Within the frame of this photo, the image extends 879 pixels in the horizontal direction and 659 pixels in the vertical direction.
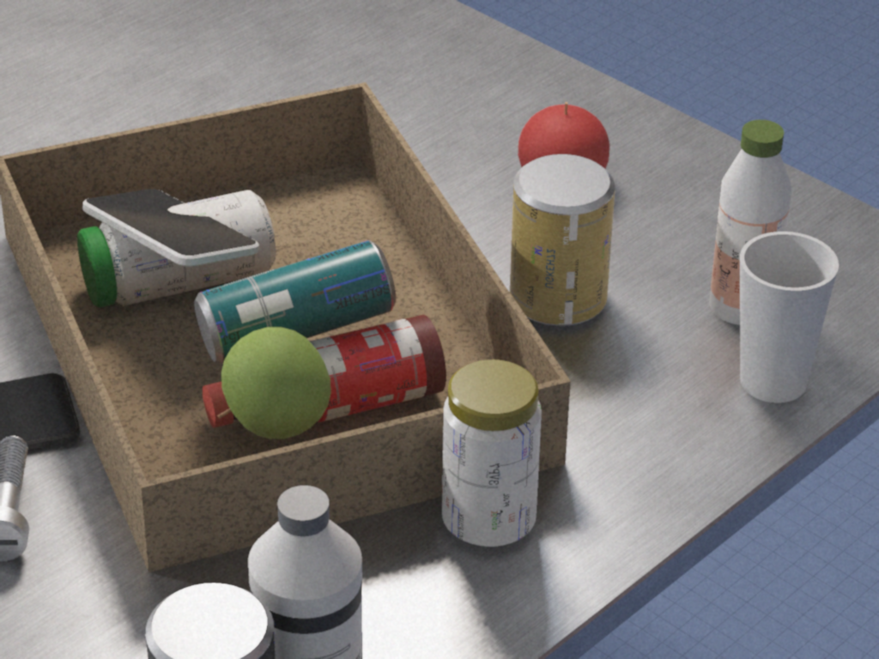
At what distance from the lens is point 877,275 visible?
5.974ft

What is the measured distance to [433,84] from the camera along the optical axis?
79.79 inches

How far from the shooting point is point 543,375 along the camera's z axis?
163.2 cm

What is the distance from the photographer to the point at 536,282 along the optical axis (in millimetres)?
1743

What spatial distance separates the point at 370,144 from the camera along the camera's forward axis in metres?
1.898

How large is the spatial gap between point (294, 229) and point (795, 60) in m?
1.707

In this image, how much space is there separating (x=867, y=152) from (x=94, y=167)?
1.638m

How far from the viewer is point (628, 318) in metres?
1.775

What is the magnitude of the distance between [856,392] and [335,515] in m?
0.398

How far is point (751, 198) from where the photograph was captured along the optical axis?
5.583 ft

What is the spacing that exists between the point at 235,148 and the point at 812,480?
106.5cm

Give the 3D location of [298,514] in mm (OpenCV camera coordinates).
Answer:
(-82, 108, 1381)

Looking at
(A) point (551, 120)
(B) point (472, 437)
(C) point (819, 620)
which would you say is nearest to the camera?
(B) point (472, 437)

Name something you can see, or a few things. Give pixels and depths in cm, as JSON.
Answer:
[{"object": "bottle", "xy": [310, 580], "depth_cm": 139.0}, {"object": "phone", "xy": [170, 228], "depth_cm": 172.5}]

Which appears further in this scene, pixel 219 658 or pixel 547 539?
pixel 547 539

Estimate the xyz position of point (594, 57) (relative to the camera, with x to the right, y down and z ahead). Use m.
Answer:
(0.223, -0.391, 3.411)

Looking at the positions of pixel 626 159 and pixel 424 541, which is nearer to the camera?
pixel 424 541

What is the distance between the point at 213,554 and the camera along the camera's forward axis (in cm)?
157.0
